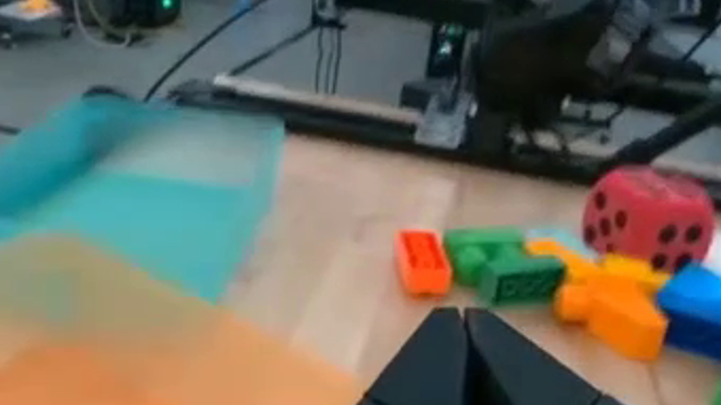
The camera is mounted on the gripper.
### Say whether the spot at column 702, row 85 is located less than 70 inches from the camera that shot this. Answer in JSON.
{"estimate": true}

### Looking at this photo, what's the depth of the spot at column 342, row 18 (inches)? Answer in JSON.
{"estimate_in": 47.3}

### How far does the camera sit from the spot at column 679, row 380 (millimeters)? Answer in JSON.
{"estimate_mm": 445}

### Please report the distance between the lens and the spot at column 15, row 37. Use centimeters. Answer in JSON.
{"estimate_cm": 411.2}

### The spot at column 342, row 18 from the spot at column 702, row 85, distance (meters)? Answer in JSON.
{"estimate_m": 0.596}

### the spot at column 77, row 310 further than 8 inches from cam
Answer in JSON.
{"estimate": true}

